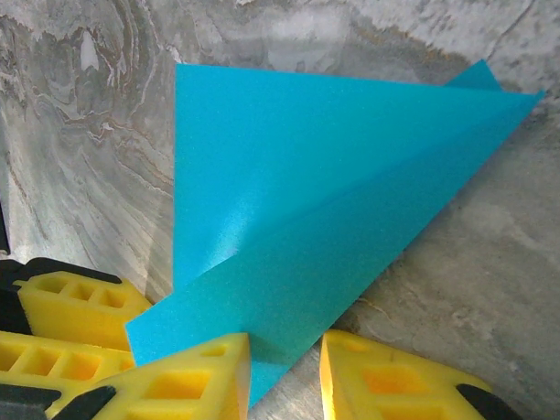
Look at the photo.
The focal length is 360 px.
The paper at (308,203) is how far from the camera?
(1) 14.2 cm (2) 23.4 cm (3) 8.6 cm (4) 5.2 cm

3

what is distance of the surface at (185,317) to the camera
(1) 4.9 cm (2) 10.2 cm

2

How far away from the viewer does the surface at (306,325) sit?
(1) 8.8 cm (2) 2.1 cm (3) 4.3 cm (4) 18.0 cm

1

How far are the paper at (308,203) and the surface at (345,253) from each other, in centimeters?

1.6 cm

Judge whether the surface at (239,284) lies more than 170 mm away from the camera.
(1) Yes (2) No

2

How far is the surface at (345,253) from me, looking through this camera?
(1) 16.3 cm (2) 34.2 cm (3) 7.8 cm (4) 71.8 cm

3

